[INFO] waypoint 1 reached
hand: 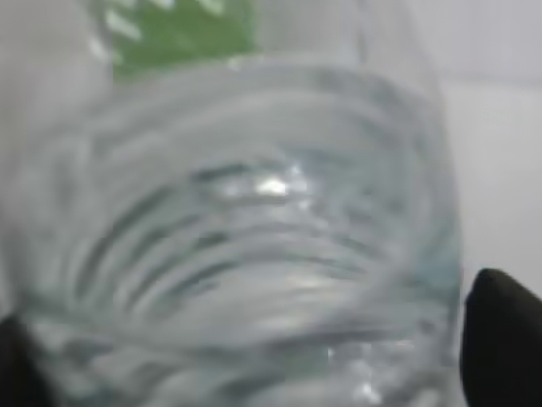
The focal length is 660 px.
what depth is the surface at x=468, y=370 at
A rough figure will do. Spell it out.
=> Twelve centimetres.
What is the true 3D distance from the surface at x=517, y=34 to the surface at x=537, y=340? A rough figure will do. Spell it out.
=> Twenty-four centimetres.
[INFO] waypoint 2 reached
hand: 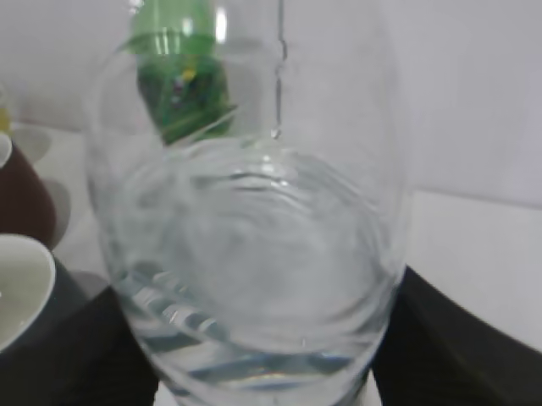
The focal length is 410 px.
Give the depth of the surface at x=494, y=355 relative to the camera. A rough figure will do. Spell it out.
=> Seven centimetres.
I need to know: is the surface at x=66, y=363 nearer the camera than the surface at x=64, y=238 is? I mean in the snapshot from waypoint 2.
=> Yep.
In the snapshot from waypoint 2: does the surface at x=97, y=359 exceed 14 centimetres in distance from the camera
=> Nope.
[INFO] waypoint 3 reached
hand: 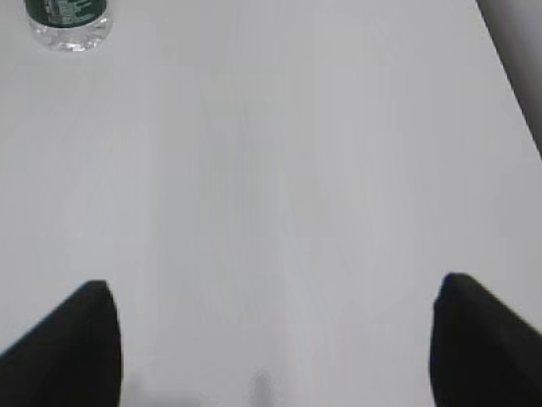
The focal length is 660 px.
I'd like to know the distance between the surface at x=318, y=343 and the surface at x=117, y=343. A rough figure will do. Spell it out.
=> Twenty-five centimetres.
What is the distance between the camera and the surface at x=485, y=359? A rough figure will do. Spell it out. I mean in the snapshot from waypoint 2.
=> Seven centimetres.
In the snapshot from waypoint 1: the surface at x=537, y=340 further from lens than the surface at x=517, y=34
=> Nope.
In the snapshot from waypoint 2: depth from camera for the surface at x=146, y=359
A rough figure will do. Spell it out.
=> Nine centimetres.
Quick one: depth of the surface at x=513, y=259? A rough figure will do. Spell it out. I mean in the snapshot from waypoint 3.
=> Thirty-nine centimetres.
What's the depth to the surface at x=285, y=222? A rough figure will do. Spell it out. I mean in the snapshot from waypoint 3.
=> Thirty-nine centimetres.
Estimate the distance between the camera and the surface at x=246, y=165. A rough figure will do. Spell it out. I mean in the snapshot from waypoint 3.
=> Forty-two centimetres.
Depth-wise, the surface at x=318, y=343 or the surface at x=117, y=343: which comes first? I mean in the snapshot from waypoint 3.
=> The surface at x=117, y=343.
